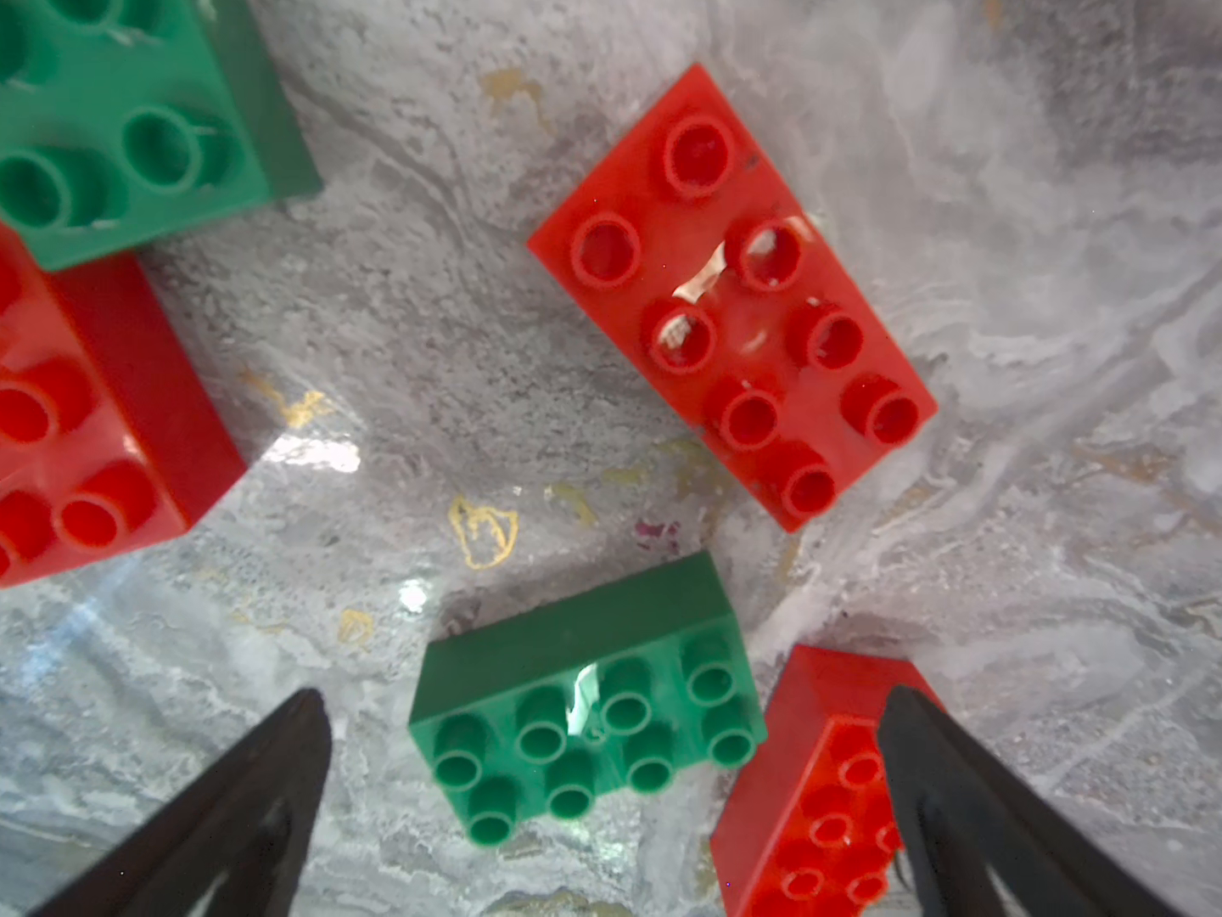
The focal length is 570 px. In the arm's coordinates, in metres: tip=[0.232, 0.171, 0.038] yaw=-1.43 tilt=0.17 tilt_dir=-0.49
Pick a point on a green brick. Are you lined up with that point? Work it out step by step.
Green brick: pixel (579, 727)
Spot straight below the gripper: (597, 669)
Gap right in the image ≈ -0.004 m
Gap up in the image ≈ -0.013 m
Image right, in the arm's axes = (cos(yaw), sin(yaw)) = (cos(-1.43), sin(-1.43)) = (0.140, -0.990)
Image up, in the arm's axes = (-sin(yaw), cos(yaw)) = (0.990, 0.140)
Move = gap right × image right + gap up × image up = -0.004 × (0.140, -0.990) + (-0.013) × (0.990, 0.140) = (-0.013, 0.002) m
New position = tip + move = (0.232, 0.171) + (-0.013, 0.002) = (0.219, 0.173) m
Length of the move = √((-0.013)² + 0.002²) = 0.013 m
Lined up (within 0.02 m)? 0.013 < 0.02, so yes
